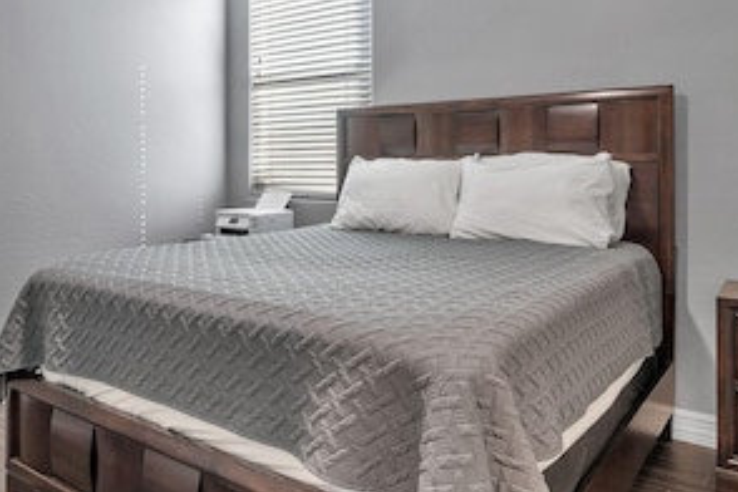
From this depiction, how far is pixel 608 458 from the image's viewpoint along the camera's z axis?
2.18 m

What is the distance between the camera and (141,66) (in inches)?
149

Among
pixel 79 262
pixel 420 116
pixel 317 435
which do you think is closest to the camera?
pixel 317 435

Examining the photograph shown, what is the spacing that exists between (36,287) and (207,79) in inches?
101

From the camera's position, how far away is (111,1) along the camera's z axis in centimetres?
352

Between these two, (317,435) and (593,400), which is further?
(593,400)

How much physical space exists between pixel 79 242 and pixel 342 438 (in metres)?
2.60

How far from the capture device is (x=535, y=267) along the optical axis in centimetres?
241

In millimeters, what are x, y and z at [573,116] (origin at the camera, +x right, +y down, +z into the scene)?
(901, -622, 3314)

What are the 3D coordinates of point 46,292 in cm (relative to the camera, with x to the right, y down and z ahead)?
(-106, 15, 206)

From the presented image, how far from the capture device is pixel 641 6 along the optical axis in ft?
10.4

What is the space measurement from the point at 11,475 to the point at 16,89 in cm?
190

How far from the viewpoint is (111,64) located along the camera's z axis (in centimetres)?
357

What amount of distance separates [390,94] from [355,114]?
0.23 metres

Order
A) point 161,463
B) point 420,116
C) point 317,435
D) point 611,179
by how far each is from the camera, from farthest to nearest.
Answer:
1. point 420,116
2. point 611,179
3. point 161,463
4. point 317,435

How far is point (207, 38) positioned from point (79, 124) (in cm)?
124

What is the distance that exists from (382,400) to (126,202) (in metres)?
2.84

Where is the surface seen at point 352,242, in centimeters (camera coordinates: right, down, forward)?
(-10, -3, 294)

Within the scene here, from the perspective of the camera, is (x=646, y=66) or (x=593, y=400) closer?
(x=593, y=400)

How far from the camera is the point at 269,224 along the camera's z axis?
408cm

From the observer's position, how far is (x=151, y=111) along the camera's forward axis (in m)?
3.90

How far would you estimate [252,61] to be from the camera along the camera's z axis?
4365mm

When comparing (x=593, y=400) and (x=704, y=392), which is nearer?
(x=593, y=400)
